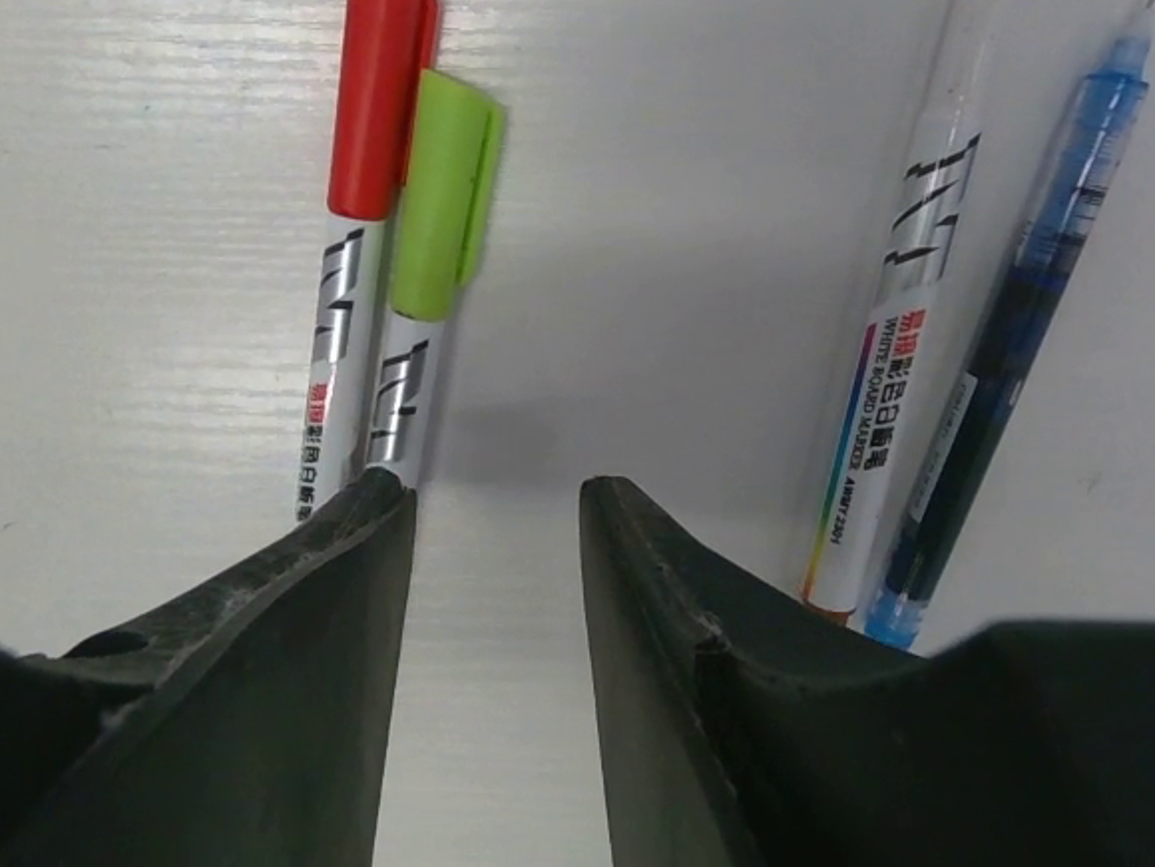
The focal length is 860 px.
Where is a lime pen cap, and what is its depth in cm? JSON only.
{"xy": [453, 158], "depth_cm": 14.5}
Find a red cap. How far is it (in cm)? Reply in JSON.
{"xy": [393, 4], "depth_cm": 13.6}
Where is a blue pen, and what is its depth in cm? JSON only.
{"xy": [1092, 138], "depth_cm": 13.8}
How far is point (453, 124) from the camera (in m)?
0.143
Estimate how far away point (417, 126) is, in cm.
14.4
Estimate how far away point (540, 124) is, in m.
0.150
